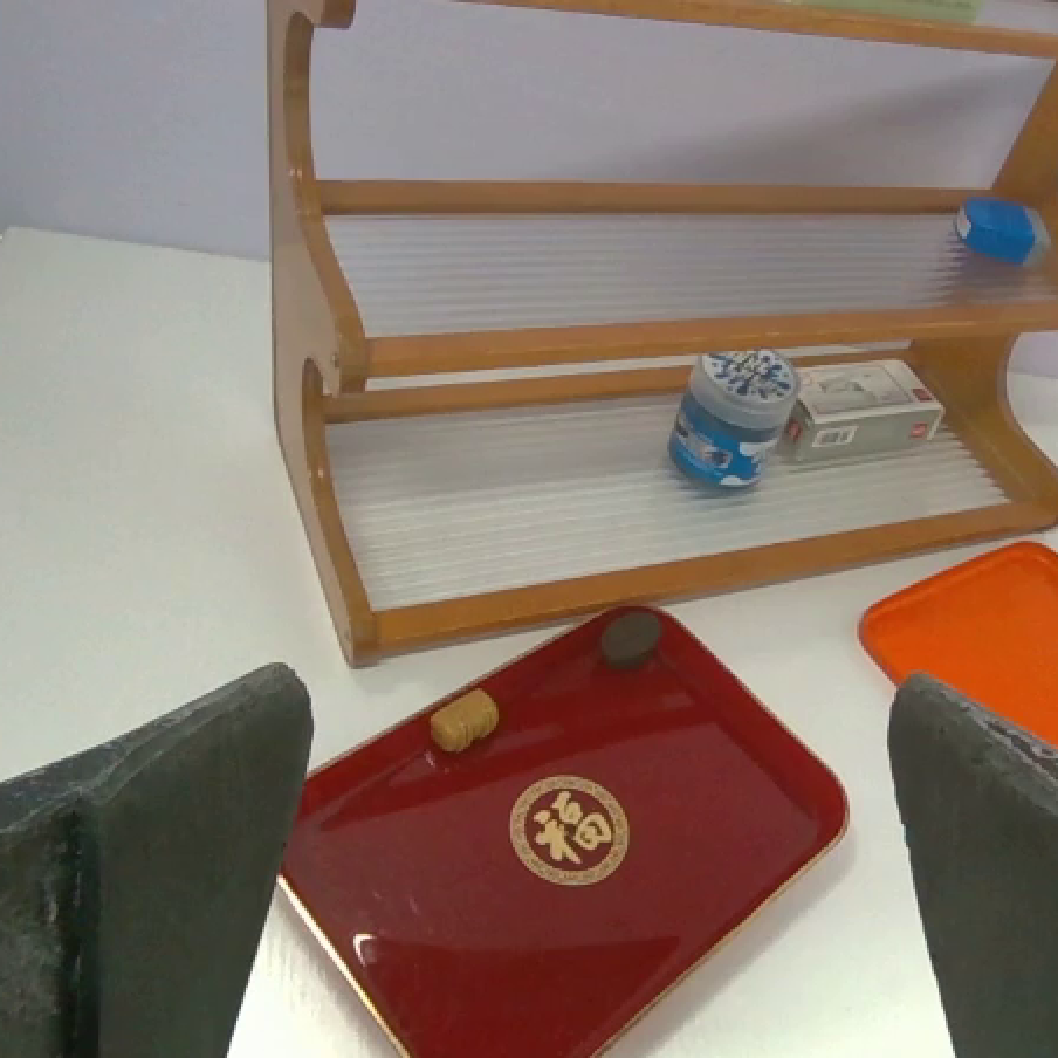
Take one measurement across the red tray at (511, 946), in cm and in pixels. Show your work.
Actual span ≈ 24.0 cm
Opposite edges: (362, 998), (727, 669)
Span in pixels = √((727 - 362)² + (998 - 669)²) = 491 px
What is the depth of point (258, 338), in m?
0.652
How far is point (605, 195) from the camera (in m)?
0.560
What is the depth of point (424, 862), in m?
0.441
